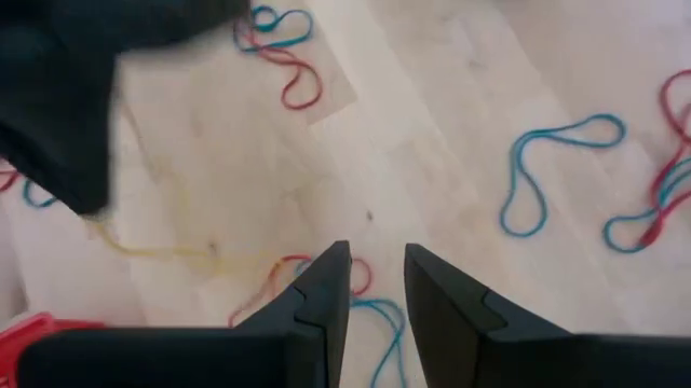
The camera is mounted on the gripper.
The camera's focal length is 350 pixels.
How much further along its pointing direction must the tool tip go to reach the level of the red basket near (41,324)?
[A] 2.9 cm
[B] 9.3 cm
[C] 5.2 cm
[B] 9.3 cm
Which way is the red basket near (41,324) from the gripper, left or right?
[A] right
[B] left
[B] left
How far above or below the gripper's pointing line is the red basket near (41,324) in the wrist camera image?
[A] up 10.8 cm
[B] down 10.8 cm
[B] down 10.8 cm
